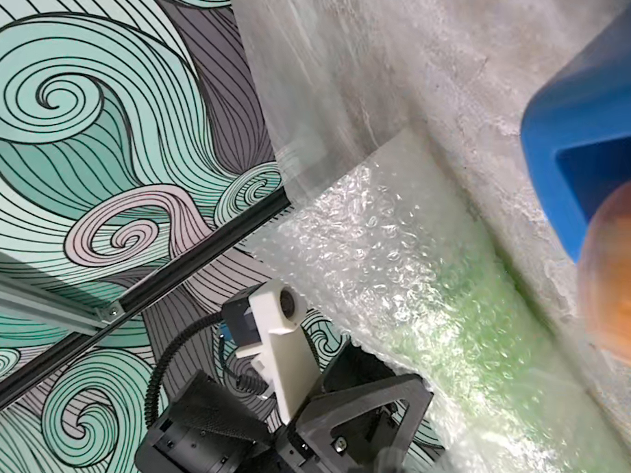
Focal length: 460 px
Q1. how about the point at [231, 152], is it farther than 0.3 m from the camera
Yes or no?
A1. Yes

Q2. hey which is further back, the point at [48, 285] or the point at [229, 66]
A2. point at [48, 285]

Q3. Estimate the distance from the camera to the point at [356, 31]. (Unit: m) Leave out the unit.
A3. 0.244

